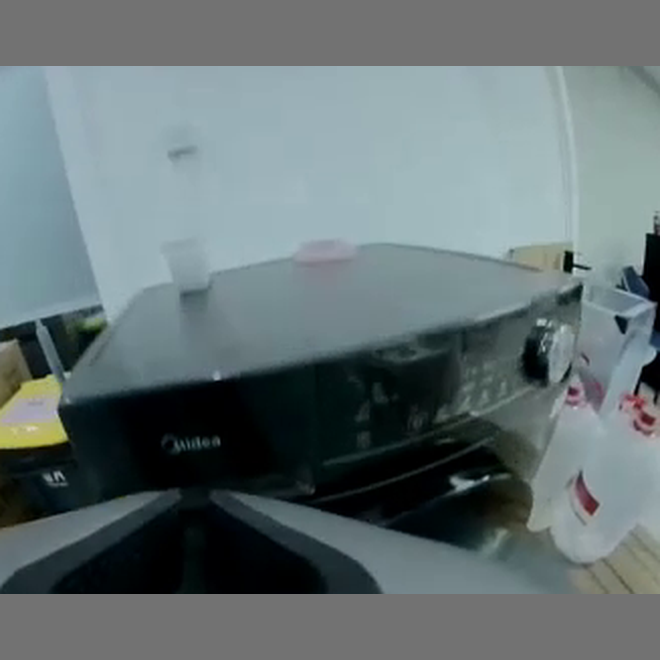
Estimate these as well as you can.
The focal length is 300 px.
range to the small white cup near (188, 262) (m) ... 0.430
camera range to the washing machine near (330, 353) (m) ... 0.224
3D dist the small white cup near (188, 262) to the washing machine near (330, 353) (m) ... 0.320
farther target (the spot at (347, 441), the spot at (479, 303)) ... spot at (479, 303)
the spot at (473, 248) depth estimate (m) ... 1.326
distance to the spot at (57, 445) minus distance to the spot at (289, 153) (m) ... -0.361
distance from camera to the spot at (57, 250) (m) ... 0.871
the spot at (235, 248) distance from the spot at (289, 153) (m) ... 0.350
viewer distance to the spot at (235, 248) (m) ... 0.924
